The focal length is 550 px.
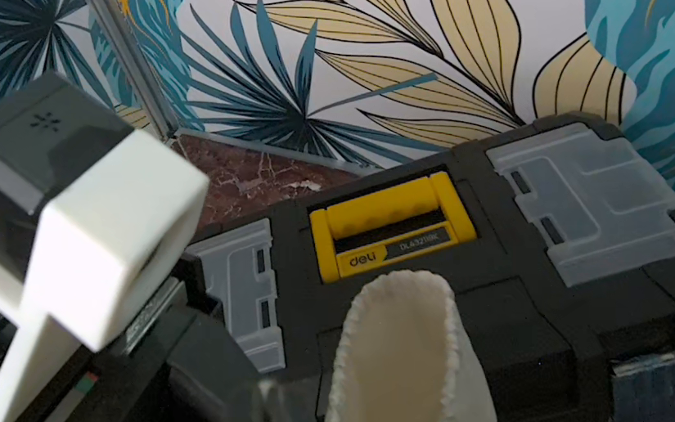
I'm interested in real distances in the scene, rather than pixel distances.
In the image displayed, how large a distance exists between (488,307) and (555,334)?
0.134 feet

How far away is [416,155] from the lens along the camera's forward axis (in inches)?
29.10

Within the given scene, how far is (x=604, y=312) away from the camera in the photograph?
39.0cm

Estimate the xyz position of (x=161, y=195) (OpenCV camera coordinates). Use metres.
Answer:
(-0.036, -0.003, 0.108)

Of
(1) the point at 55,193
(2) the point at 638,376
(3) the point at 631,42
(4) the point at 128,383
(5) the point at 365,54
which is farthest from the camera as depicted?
(5) the point at 365,54

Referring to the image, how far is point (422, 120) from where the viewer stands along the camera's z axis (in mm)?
690

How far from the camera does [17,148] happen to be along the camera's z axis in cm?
10.0

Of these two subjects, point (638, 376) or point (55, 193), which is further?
point (638, 376)

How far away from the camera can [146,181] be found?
0.108 m

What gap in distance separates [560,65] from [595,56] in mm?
32

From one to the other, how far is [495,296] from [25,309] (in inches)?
13.30

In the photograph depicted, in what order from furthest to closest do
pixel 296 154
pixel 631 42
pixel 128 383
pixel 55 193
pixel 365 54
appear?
pixel 296 154
pixel 365 54
pixel 631 42
pixel 128 383
pixel 55 193

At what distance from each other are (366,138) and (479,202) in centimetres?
32.3

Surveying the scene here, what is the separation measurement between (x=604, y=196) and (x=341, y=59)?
0.350 meters

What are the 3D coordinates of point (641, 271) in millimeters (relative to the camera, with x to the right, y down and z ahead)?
(190, 31, 395)

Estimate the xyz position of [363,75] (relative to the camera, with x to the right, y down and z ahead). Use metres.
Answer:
(0.030, -0.159, 0.680)

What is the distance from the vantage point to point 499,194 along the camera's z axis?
455 mm

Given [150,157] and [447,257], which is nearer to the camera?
[150,157]

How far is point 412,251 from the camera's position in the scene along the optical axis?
44.2 centimetres

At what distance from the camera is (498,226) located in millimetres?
437

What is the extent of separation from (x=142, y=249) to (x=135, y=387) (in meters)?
0.069

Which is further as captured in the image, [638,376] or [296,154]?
[296,154]

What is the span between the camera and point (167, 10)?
29.88 inches
